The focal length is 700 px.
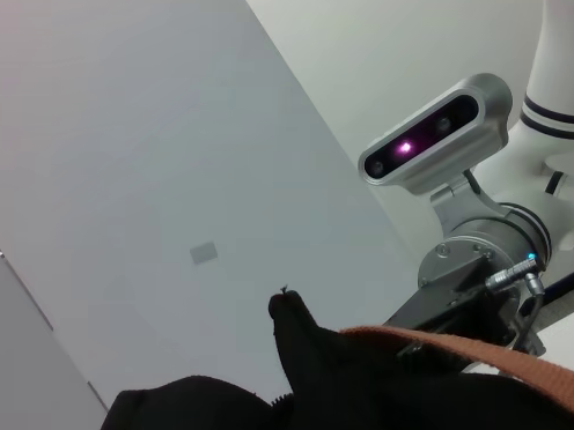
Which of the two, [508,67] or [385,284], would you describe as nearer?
[385,284]

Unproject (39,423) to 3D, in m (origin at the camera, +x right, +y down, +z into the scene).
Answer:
(-0.264, 0.224, 0.755)

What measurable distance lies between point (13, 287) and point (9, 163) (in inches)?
5.72

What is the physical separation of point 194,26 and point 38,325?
0.395 meters

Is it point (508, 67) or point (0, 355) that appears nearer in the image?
point (0, 355)

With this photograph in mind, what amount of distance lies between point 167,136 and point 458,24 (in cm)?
105.9

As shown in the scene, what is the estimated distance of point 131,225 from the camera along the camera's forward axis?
0.834 m

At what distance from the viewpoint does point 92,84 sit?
0.821m

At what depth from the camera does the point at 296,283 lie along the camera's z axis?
33.20 inches

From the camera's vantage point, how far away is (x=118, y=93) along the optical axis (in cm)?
82.3

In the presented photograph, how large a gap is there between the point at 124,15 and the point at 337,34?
94.6 centimetres

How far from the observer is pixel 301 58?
1.698m

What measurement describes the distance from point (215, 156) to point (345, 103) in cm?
92.3

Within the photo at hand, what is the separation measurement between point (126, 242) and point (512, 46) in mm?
1179

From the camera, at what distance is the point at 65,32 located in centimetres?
81.6

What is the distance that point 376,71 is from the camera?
1.688 metres

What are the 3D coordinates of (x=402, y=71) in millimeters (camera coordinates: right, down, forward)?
(272, -342, 1682)

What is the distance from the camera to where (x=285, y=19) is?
1690 millimetres

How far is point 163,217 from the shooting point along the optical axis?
2.738 feet

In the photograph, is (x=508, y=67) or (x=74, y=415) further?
(x=508, y=67)

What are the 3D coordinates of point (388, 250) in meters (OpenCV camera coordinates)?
(0.120, 0.042, 0.843)
